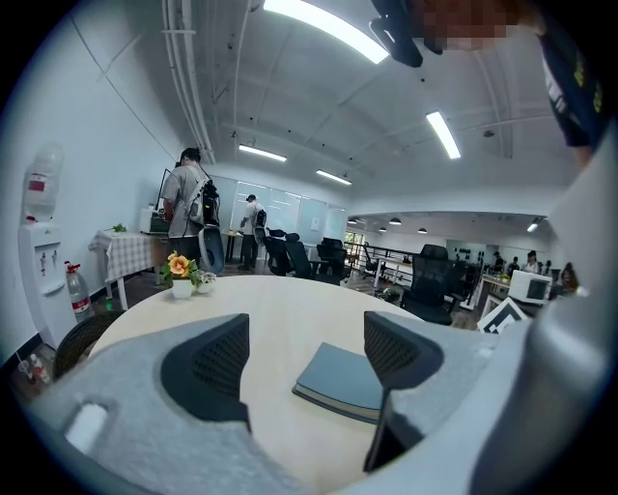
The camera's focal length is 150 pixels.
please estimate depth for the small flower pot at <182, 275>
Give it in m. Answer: about 0.4 m
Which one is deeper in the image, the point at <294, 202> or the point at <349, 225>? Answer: the point at <349, 225>
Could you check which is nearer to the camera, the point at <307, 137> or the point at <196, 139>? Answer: the point at <196, 139>
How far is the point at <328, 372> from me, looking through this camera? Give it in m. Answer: about 0.2 m
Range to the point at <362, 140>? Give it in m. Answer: about 3.2 m
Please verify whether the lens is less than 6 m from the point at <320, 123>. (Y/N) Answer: Y
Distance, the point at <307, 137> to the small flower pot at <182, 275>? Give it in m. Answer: about 4.3 m
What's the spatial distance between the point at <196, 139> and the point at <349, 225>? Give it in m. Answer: about 5.5 m
